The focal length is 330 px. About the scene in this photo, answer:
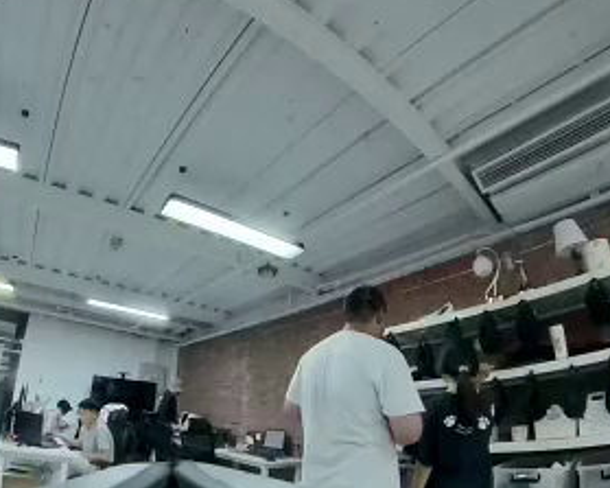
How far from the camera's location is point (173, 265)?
3752 millimetres

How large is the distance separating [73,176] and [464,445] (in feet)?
10.077

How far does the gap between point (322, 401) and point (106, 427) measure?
2471 mm

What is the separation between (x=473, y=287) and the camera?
116.53 inches

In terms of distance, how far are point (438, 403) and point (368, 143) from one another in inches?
65.96

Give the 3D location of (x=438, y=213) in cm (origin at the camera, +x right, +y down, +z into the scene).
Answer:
(122.1, -28.9, 318.9)

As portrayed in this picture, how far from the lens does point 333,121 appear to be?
7.240 ft

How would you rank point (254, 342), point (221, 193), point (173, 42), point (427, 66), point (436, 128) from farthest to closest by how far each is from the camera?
point (254, 342) → point (221, 193) → point (436, 128) → point (427, 66) → point (173, 42)

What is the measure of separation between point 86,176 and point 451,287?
3.279 m

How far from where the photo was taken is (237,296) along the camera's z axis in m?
4.722

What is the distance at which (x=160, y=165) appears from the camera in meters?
2.302

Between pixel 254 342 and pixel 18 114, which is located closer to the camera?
pixel 18 114

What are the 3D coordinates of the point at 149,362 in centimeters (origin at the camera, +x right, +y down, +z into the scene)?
(-258.8, 204.0, 497.6)

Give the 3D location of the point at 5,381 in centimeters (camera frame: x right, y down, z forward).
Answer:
(-443.5, 206.0, 329.5)

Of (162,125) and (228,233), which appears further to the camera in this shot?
(228,233)

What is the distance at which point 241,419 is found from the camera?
4217 mm

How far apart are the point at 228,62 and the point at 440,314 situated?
2.185 m

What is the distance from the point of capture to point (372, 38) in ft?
5.668

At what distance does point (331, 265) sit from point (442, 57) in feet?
8.502

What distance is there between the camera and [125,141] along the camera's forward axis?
2024 millimetres

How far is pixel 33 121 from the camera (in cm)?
165.8

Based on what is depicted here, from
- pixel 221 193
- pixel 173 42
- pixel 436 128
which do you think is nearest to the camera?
pixel 173 42
